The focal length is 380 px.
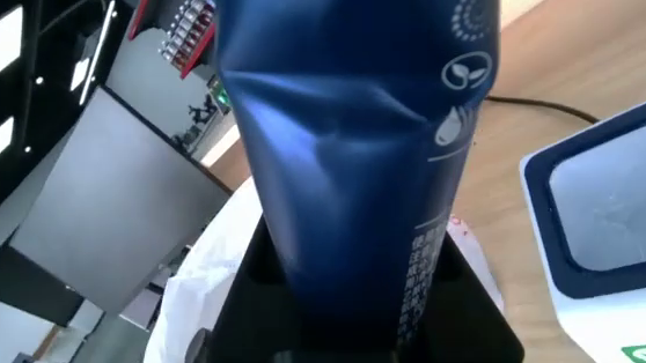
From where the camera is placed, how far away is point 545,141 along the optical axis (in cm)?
32.5

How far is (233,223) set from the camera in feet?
1.158

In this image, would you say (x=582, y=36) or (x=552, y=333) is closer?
(x=552, y=333)

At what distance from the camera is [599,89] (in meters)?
0.317

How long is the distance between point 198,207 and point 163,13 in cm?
181.5

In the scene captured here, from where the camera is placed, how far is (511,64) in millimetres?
424

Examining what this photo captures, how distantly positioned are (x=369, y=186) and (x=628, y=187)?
8.08 inches

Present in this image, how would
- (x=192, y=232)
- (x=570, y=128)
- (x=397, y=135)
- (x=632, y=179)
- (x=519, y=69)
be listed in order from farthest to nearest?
1. (x=192, y=232)
2. (x=519, y=69)
3. (x=570, y=128)
4. (x=632, y=179)
5. (x=397, y=135)

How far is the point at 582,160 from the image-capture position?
21.0cm

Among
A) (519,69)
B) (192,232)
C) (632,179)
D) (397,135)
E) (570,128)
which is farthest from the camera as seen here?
(192,232)

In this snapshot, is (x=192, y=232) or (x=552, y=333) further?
(x=192, y=232)

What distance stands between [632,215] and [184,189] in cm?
66.6

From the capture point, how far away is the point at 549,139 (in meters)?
0.323

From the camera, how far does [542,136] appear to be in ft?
1.085

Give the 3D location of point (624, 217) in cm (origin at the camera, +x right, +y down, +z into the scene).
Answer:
(14.8, 1.8, 18.9)

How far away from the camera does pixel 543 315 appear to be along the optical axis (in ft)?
0.810

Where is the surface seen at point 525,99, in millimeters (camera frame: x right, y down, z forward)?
(196, -79, 372)

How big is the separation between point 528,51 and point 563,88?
3.43 inches

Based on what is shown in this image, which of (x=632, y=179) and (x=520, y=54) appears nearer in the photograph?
(x=632, y=179)

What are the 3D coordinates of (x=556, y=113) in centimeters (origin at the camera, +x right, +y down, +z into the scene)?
(20.5, -5.9, 33.7)

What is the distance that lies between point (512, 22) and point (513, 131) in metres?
0.186

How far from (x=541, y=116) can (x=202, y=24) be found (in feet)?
6.731

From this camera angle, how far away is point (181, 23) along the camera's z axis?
207.3 centimetres
